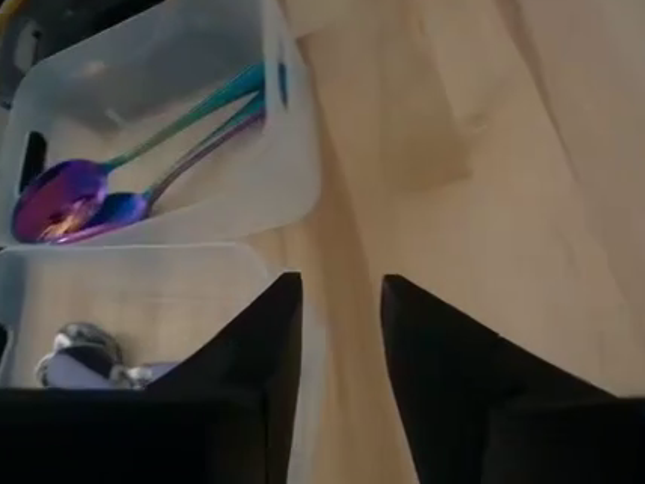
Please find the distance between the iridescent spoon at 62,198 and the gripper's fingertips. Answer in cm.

The iridescent spoon at 62,198 is 25.4 cm away.

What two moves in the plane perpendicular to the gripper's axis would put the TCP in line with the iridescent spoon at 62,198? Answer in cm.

The gripper should go 16.2 cm left and 3.7 cm down.

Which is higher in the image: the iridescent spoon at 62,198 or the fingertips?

The iridescent spoon at 62,198 is higher in the image.

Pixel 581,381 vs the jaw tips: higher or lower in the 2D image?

Pixel 581,381 is lower in the 2D image.

